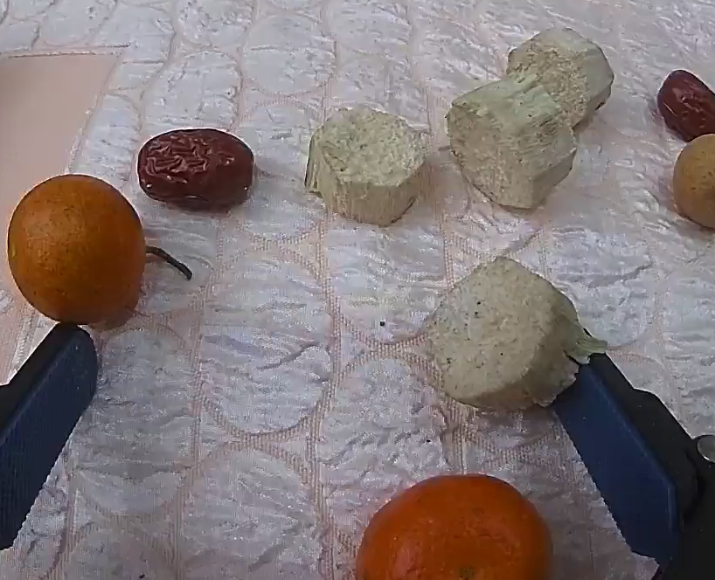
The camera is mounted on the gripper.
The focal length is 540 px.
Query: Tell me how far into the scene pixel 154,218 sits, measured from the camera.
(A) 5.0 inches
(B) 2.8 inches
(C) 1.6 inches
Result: (A)
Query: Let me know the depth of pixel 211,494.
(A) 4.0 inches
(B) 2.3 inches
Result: (A)
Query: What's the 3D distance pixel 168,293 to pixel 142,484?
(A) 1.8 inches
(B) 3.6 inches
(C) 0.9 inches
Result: (A)
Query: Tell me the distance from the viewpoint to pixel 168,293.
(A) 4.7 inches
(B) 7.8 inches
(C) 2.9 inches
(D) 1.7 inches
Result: (A)
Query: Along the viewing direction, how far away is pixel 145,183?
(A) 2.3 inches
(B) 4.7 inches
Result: (B)
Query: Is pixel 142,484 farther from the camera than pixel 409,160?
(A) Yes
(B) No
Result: (B)
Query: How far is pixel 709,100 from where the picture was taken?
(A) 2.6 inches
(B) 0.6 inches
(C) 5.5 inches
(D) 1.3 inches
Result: (C)
